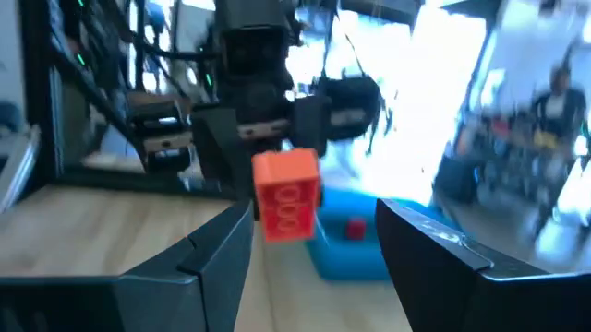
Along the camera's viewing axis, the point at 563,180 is 277.0 cm out.
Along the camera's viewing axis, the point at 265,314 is 34.9 cm out.
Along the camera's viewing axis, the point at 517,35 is 327.6 cm out.
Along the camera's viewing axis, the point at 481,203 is 328.6 cm out.
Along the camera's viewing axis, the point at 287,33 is 20.7 cm out.
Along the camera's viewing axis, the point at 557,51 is 304.4 cm out.
